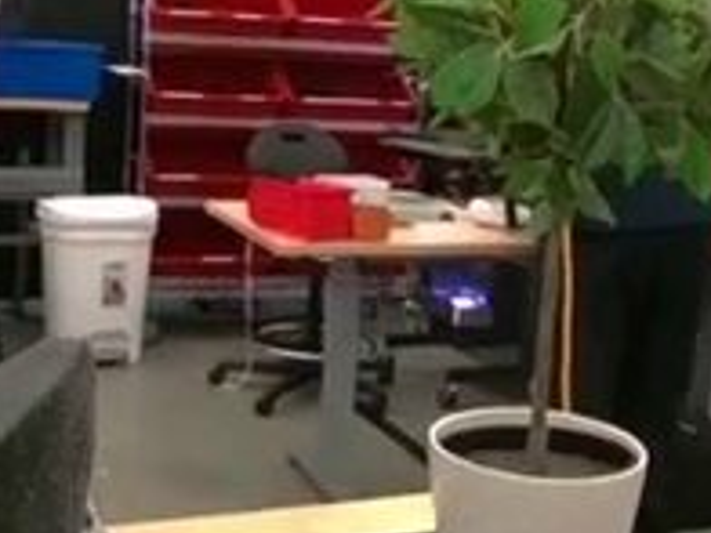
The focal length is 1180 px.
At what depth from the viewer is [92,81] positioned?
4099 mm

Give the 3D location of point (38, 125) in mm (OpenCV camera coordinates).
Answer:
(-1146, -513, 4166)

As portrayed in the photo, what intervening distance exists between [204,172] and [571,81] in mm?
3832

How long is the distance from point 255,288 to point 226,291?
0.588 feet

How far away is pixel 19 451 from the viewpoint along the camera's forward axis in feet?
0.284

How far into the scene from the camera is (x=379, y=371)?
3688mm

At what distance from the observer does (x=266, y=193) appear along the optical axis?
2710 millimetres

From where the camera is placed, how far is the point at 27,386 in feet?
0.302

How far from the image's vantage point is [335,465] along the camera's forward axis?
3.021 metres

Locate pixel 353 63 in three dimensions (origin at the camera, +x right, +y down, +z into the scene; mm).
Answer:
(-12, -803, 4571)

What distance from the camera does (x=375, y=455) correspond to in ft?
10.717

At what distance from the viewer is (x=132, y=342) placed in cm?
404.5

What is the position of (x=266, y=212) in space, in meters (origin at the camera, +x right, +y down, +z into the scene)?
(-0.208, -0.129, 2.703)

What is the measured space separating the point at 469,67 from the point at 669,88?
10.9 centimetres

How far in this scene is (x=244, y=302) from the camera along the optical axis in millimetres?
4375
